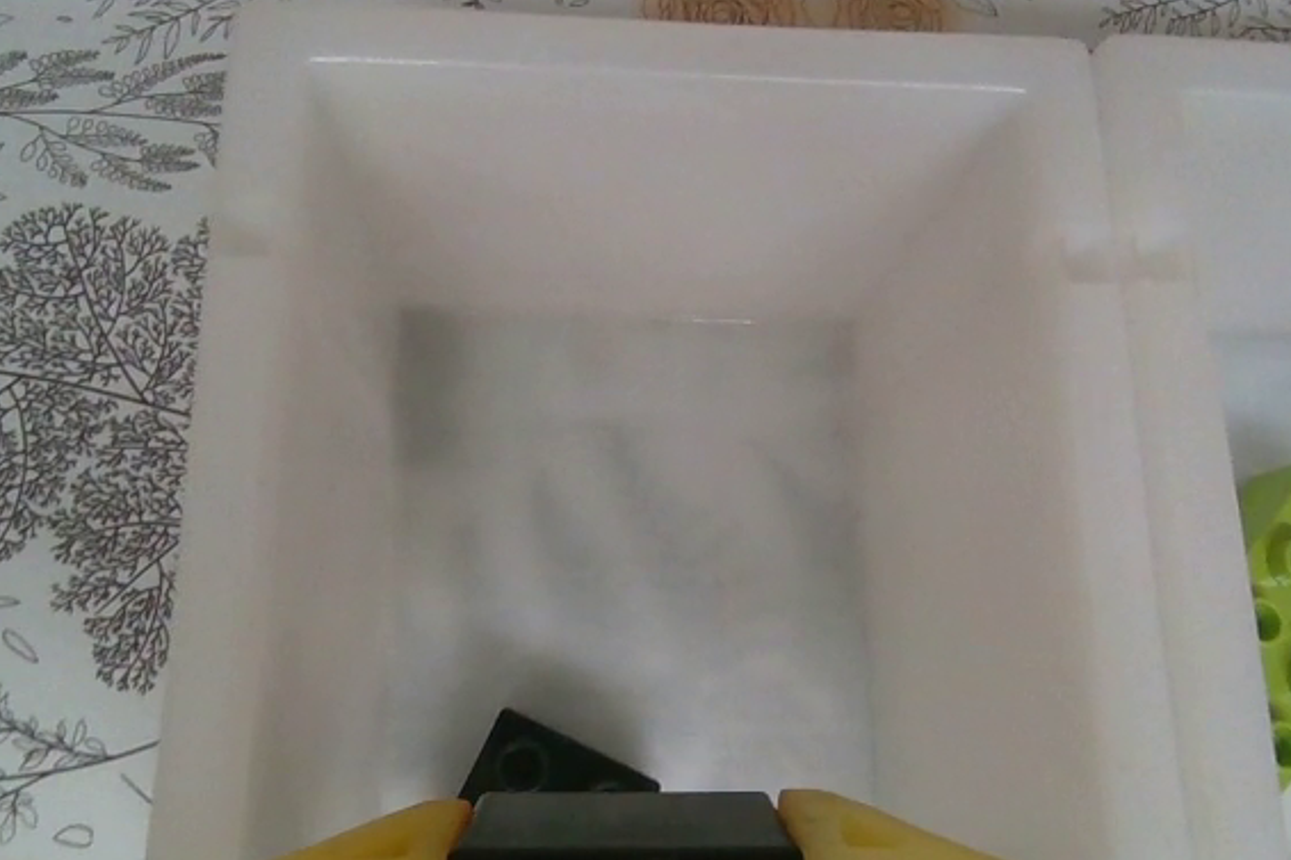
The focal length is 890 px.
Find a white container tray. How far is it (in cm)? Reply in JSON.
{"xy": [667, 393], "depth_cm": 19.1}
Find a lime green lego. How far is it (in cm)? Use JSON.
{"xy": [1285, 505], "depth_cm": 17.4}
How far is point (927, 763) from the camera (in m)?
0.157
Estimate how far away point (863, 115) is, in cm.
12.7
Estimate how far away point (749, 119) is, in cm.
12.8
